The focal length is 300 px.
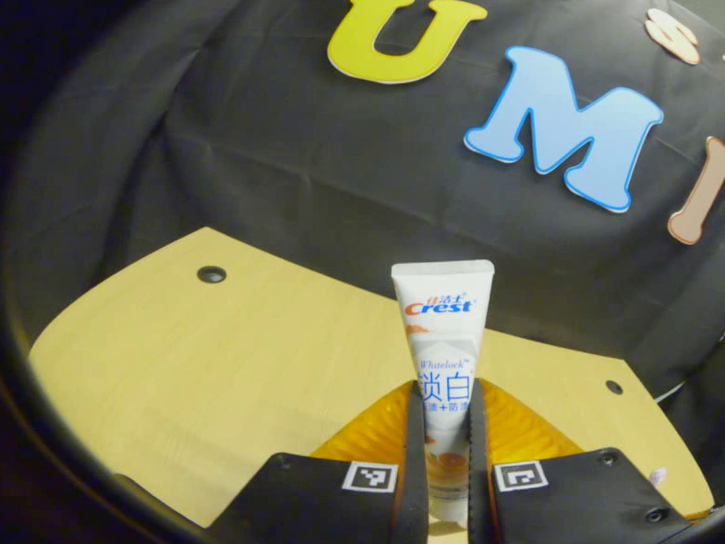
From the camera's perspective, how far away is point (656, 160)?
32.5 cm

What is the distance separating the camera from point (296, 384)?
0.327m

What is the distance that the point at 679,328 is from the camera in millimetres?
357

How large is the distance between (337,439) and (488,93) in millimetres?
582

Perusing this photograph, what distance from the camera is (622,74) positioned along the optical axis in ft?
0.907

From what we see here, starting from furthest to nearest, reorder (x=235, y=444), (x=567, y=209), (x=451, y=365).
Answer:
(x=567, y=209)
(x=235, y=444)
(x=451, y=365)

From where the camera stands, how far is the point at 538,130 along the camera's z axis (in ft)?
1.322

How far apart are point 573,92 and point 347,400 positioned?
2.212 ft

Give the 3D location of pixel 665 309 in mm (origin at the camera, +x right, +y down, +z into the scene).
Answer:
(632, 109, 378)

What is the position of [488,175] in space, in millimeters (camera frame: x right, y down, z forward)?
(217, -199, 467)

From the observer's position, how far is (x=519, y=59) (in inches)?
13.90

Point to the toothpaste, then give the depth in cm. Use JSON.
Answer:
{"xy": [444, 335], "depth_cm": 8.9}

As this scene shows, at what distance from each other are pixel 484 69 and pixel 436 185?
278 mm

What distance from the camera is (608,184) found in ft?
1.277

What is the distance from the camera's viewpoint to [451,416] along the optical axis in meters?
0.106

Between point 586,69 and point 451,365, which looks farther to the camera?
point 586,69

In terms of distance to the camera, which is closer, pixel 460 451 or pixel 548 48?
pixel 460 451

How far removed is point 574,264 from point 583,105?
1.213ft
